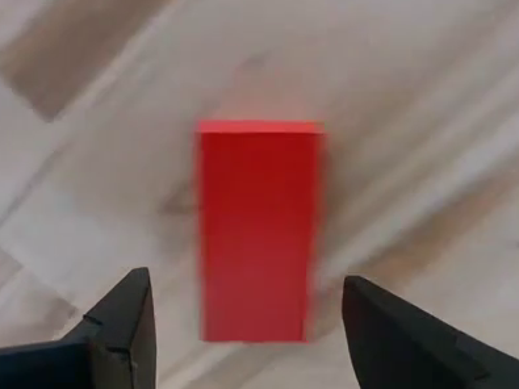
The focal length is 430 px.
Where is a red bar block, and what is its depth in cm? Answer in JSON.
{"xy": [259, 154], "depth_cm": 10.5}
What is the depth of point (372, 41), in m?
0.108
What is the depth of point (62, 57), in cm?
10.9
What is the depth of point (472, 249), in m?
0.132
